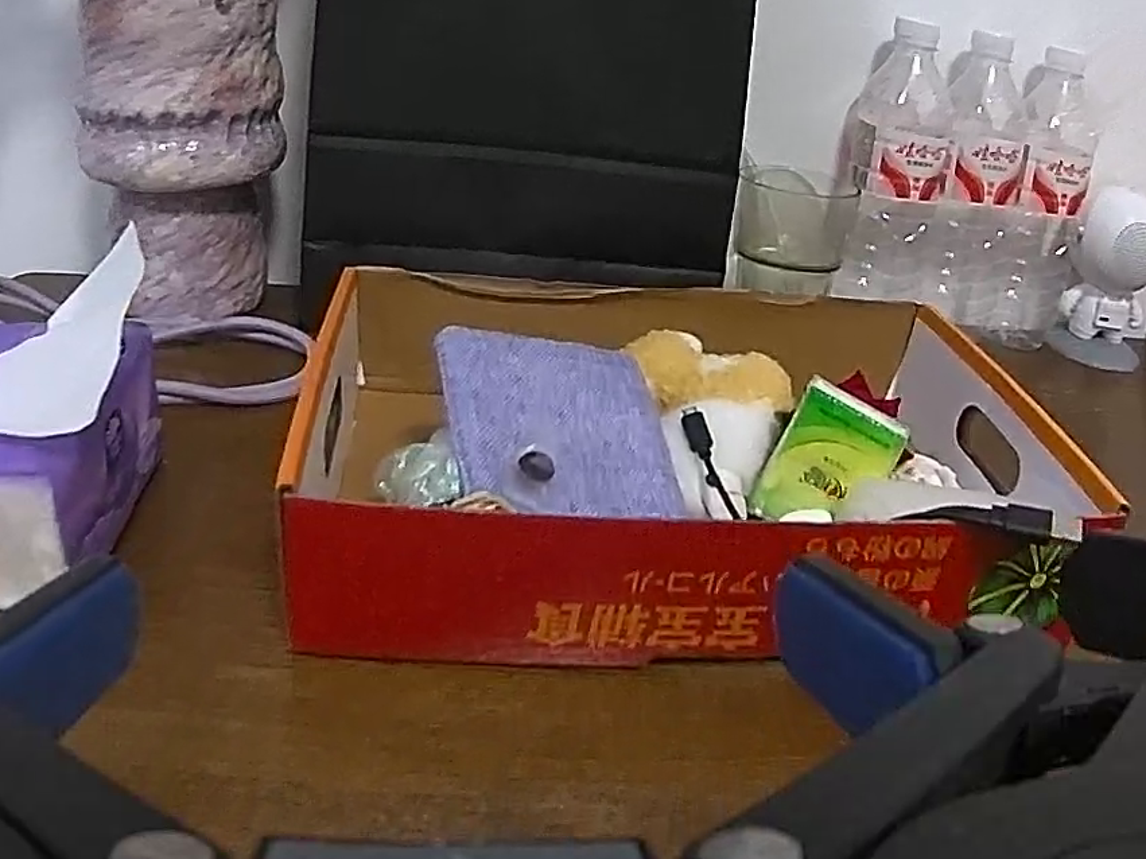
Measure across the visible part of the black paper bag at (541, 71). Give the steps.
Actual span ≈ 25.1 cm
Edge pixels: (314, 54), (746, 87)
Apparent span = sqrt((746 - 314)^2 + (87 - 54)^2) = 433 px
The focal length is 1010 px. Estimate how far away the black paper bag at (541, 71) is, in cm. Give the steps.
Distance = focal length * actual span / apparent span = 1010 * 25.1 / 433 = 58.5 cm
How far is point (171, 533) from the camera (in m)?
0.423
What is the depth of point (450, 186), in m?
0.591
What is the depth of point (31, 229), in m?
0.732
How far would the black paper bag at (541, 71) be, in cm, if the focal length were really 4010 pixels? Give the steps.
Distance = focal length * actual span / apparent span = 4010 * 25.1 / 433 = 232.5 cm
